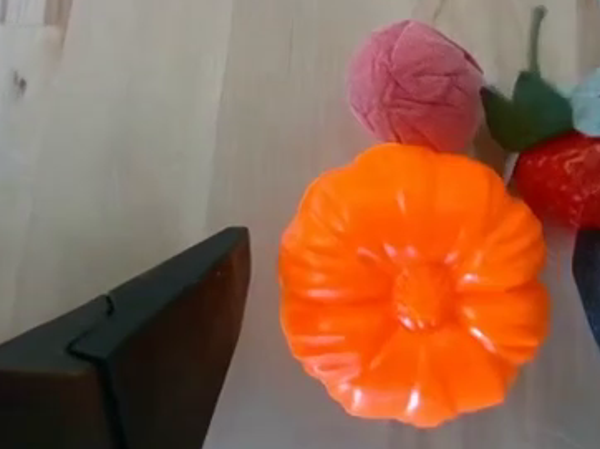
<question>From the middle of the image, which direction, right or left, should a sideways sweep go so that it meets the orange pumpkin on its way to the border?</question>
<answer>Right</answer>
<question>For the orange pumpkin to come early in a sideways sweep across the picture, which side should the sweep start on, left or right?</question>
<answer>Right</answer>
